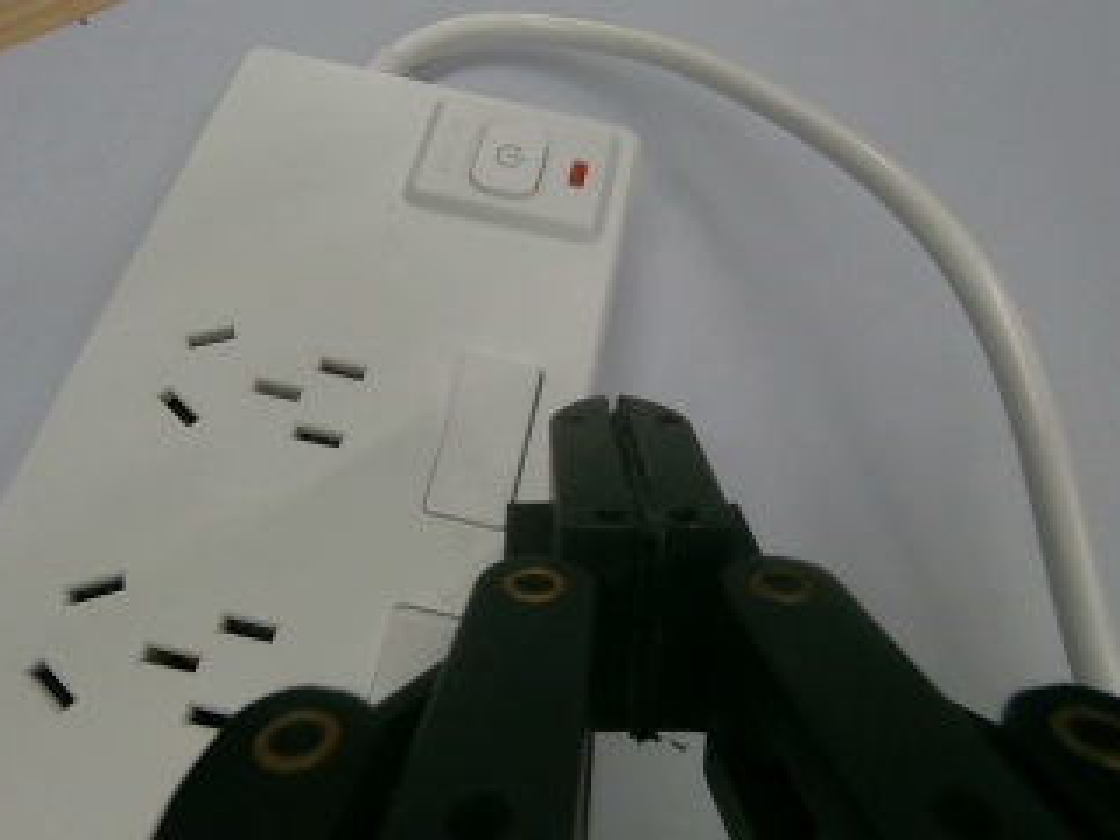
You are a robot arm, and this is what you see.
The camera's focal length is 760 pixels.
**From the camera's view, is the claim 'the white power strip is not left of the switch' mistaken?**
yes

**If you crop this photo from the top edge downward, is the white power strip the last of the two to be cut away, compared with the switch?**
yes

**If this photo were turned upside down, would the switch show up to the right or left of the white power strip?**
left

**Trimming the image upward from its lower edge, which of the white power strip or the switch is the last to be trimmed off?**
the switch

